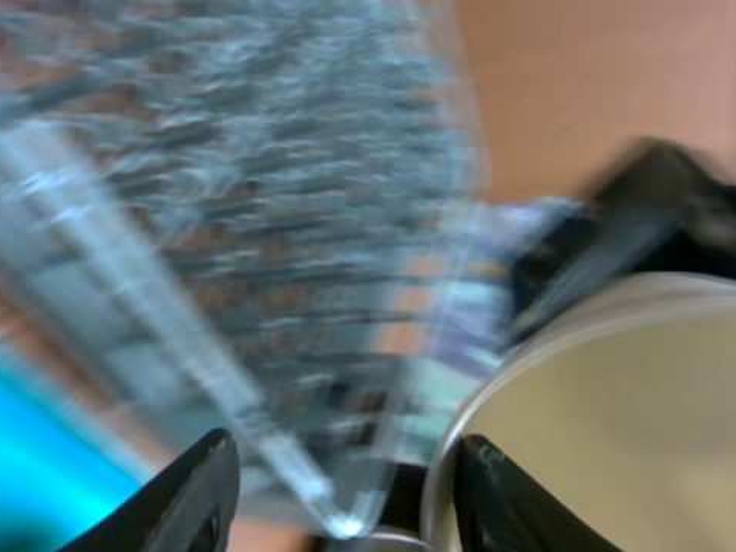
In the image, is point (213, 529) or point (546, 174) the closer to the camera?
point (213, 529)

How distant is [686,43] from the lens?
2.097ft

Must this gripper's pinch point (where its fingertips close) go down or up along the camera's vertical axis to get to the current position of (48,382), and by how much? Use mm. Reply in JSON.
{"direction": "down", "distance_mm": 21}

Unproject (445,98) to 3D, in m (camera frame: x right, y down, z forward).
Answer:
(0.096, -0.221, 0.627)

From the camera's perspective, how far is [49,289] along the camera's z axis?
0.228m

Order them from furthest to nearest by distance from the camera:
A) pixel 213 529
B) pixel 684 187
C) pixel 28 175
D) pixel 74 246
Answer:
pixel 74 246, pixel 28 175, pixel 684 187, pixel 213 529

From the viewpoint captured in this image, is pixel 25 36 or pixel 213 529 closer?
pixel 213 529

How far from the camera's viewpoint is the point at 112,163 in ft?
0.906

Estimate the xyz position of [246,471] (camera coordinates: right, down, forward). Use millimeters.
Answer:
(-77, 123, 309)

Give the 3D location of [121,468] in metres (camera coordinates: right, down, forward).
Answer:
(-0.144, 0.112, 0.283)

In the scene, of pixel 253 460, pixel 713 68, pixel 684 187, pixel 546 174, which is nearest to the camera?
pixel 684 187

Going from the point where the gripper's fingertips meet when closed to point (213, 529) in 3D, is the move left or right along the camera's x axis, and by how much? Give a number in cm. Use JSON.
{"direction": "left", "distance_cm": 2.1}

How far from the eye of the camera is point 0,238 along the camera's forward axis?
0.695 feet

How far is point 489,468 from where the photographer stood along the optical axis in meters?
0.078

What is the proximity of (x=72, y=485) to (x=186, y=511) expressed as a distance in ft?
0.814

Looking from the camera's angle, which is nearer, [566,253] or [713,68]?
[566,253]

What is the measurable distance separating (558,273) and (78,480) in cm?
26.5

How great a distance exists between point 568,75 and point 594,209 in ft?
2.081

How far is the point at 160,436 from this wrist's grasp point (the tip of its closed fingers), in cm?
24.9

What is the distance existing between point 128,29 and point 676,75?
2.212 feet

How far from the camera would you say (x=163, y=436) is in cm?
30.0

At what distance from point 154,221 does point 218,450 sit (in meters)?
0.248

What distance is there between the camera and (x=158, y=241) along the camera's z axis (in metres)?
0.301

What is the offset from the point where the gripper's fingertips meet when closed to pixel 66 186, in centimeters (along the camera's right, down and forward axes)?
(-11.4, -6.9, 9.5)

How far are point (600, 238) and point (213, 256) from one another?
25.5cm

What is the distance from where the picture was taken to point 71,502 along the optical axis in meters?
0.257

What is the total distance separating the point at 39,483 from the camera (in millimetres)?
244
